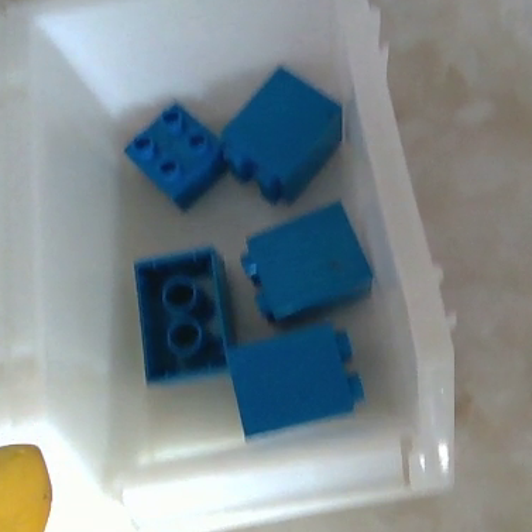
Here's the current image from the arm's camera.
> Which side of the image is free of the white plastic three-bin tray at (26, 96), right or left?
right
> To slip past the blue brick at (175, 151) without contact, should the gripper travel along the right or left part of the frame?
right
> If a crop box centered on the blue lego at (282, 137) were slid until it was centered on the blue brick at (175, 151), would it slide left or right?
left
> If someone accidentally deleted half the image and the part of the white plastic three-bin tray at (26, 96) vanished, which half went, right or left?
left
